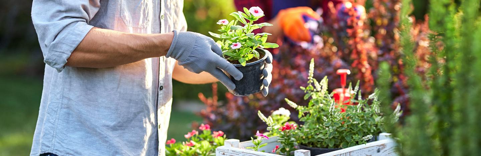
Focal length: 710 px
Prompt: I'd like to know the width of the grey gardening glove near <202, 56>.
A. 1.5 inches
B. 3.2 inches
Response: B.

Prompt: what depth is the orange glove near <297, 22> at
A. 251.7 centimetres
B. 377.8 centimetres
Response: A.

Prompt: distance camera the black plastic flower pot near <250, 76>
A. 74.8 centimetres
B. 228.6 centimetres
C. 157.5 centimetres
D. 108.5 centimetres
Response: C.

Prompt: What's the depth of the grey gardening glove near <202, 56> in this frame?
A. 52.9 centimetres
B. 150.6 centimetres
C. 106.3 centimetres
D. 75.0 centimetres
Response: B.

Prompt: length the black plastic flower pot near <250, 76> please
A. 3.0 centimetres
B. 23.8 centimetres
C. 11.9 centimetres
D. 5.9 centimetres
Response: C.

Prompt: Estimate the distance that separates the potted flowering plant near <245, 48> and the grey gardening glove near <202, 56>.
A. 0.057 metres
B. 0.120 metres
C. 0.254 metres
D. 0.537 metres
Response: B.

